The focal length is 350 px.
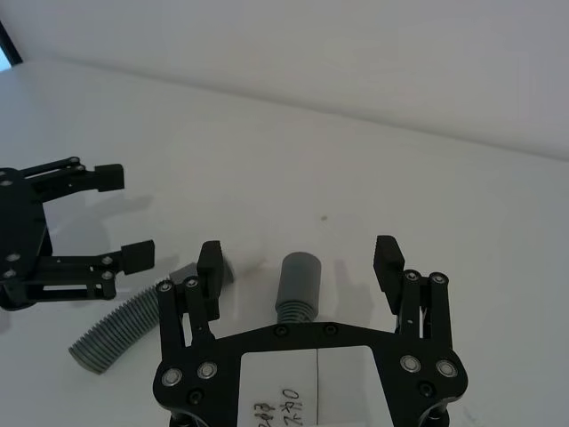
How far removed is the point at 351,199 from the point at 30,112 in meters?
0.47

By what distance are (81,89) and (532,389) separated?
0.62 meters

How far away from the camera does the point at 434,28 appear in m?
0.36

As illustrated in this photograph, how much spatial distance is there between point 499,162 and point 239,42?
0.35 m

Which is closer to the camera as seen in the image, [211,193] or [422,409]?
[422,409]

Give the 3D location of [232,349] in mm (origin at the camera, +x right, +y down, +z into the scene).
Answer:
(-16, 43, 110)

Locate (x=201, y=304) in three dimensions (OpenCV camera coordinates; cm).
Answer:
(-3.4, 3.7, 14.4)

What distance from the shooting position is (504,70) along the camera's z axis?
0.36 meters

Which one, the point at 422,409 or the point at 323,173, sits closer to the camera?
the point at 422,409

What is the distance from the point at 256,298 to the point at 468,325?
16.1 cm

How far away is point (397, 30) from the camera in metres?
0.37

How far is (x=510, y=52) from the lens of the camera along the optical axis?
1.147ft

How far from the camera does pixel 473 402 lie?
22.4 cm

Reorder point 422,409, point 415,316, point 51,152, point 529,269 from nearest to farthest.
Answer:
point 422,409, point 415,316, point 529,269, point 51,152

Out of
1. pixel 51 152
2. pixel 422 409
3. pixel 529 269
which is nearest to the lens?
pixel 422 409

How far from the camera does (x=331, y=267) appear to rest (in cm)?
29.2

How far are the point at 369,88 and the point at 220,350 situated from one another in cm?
40.0

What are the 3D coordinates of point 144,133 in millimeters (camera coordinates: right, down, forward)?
(-170, -98, 429)

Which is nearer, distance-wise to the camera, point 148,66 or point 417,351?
point 417,351

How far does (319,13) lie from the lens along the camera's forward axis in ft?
1.28

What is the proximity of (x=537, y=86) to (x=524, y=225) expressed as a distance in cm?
15.3

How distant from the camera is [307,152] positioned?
396 mm

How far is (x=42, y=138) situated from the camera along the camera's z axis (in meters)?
0.44
